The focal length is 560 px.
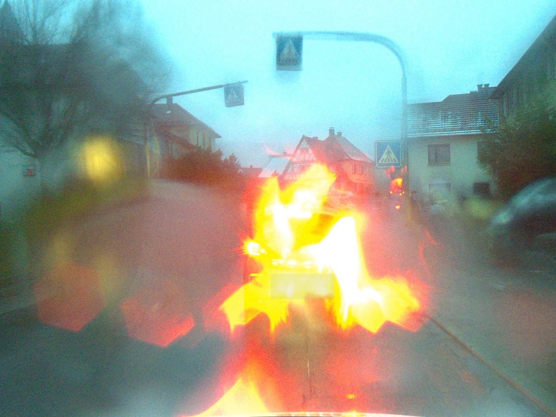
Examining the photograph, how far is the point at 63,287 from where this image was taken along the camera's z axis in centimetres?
1046

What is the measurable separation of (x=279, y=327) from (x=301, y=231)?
119cm

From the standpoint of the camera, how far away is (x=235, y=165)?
3633cm

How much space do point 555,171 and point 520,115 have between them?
8.70ft

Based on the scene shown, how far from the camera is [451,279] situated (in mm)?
10513

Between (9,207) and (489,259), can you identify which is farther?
(9,207)

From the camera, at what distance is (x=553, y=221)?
11.8 metres

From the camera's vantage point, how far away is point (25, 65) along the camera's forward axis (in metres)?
15.4

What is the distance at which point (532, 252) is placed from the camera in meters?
11.9

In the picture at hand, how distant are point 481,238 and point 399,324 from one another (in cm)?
1504

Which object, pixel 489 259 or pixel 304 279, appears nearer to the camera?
pixel 304 279

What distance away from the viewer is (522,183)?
60.9 ft

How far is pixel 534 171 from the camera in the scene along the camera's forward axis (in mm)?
18403

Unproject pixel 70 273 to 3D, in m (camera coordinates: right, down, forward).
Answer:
(-4.26, 1.27, 11.66)

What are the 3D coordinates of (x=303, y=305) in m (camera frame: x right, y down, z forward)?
(0.32, 1.17, 7.10)

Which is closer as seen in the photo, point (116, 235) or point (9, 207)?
point (116, 235)

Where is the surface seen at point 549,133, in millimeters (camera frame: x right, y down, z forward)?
(8652, -2275, 17635)

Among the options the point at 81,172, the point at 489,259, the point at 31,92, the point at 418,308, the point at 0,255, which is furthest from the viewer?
the point at 81,172

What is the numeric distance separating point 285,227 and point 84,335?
2727 millimetres

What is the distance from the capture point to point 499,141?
19.7 m

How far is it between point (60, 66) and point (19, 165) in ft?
48.5

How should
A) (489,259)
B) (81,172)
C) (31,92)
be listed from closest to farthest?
(489,259), (31,92), (81,172)

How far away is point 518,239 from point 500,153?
7881mm
